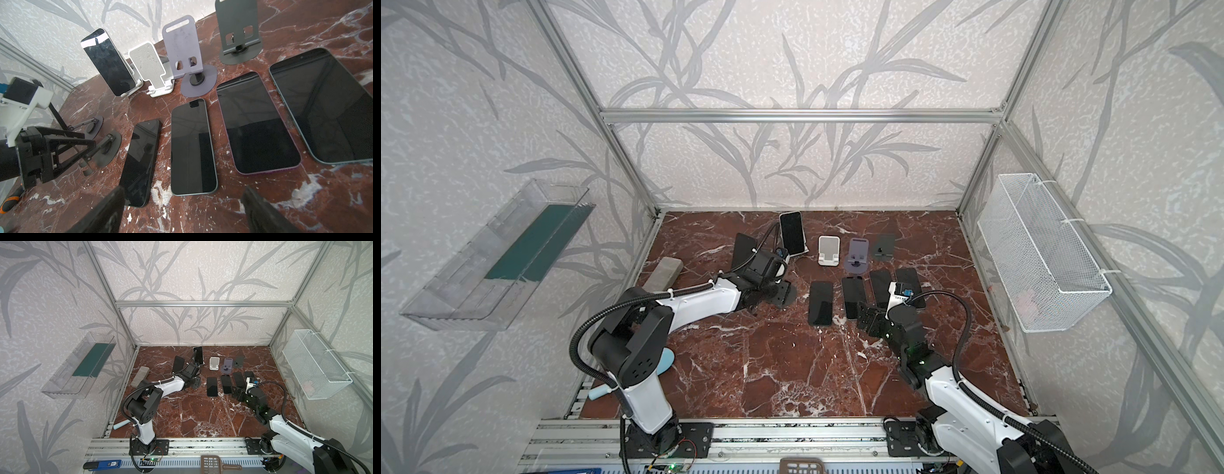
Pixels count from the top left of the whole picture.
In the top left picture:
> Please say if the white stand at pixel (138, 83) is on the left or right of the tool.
Left.
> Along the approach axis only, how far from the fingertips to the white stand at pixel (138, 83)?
0.298m.
